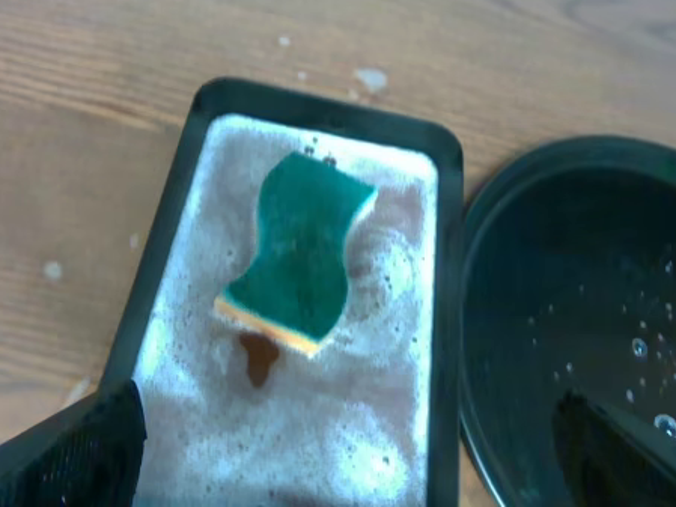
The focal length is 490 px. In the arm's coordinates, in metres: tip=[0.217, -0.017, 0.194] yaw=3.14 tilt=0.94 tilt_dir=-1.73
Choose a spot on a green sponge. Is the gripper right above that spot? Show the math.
Green sponge: at (301, 251)
Going straight down, the gripper lands at: (272, 458)
Gap right in the image ≈ 0.008 m
Gap up in the image ≈ 0.113 m
Image right, in the arm's axes = (cos(yaw), sin(yaw)) = (cos(3.14), sin(3.14)) = (-1.000, 0.002)
Image up, in the arm's axes = (-sin(yaw), cos(yaw)) = (-0.002, -1.000)
Move = gap right * image right + gap up * image up = 0.008 * (-1.000, 0.002) + 0.113 * (-0.002, -1.000) = (-0.008, -0.113) m
New position = tip + move = (0.217, -0.017) + (-0.008, -0.113) = (0.209, -0.130) m
Length of the move = sqrt((-0.008)^2 + (-0.113)^2) = 0.113 m
Lined up (within 0.02 m)? 0.113 >= 0.02, so no
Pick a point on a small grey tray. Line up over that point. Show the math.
Small grey tray: at (166, 229)
Going straight down, the gripper lands at: (272, 458)
Gap right in the image ≈ -0.076 m
Gap up in the image ≈ 0.130 m
Image right, in the arm's axes = (cos(yaw), sin(yaw)) = (cos(3.14), sin(3.14)) = (-1.000, 0.002)
Image up, in the arm's axes = (-sin(yaw), cos(yaw)) = (-0.002, -1.000)
Move = gap right * image right + gap up * image up = -0.076 * (-1.000, 0.002) + 0.130 * (-0.002, -1.000) = (0.076, -0.130) m
New position = tip + move = (0.217, -0.017) + (0.076, -0.130) = (0.293, -0.147) m
Length of the move = sqrt(0.076^2 + (-0.130)^2) = 0.151 m
Lined up already (within 0.02 m)? 0.151 >= 0.02, so no
